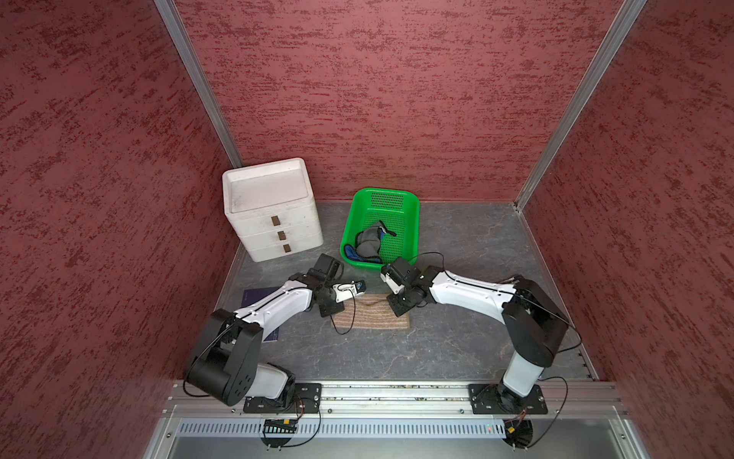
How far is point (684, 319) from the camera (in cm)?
60.5
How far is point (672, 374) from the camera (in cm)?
63.0
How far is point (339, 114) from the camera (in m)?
0.950
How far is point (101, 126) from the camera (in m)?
0.566
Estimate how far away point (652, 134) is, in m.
0.679
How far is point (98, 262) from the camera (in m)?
0.561
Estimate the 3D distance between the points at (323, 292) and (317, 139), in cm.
60.0
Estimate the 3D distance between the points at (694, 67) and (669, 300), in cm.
51.2
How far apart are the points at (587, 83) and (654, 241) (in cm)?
50.8
